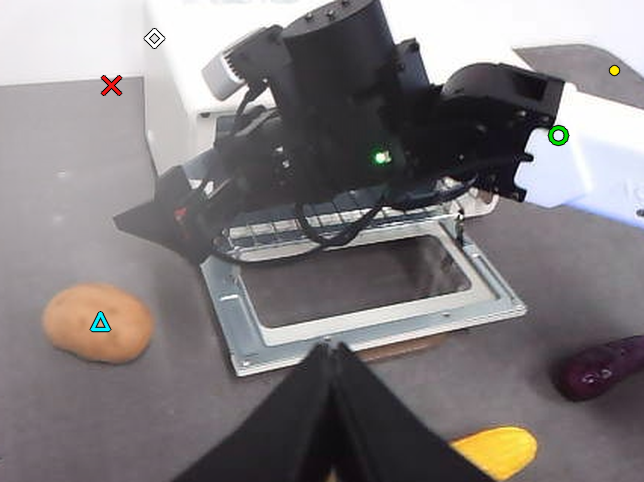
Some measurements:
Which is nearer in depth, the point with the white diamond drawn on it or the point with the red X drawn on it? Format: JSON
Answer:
{"answer": "point with the white diamond drawn on it"}
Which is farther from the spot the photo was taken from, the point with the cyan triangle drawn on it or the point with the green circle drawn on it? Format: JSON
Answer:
{"answer": "point with the cyan triangle drawn on it"}
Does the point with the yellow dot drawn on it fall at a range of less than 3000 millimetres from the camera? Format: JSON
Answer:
{"answer": true}
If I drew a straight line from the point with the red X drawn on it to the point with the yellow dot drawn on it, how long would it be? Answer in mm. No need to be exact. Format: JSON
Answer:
{"answer_mm": 816}
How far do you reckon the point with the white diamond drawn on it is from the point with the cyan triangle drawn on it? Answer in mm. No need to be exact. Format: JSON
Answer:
{"answer_mm": 274}
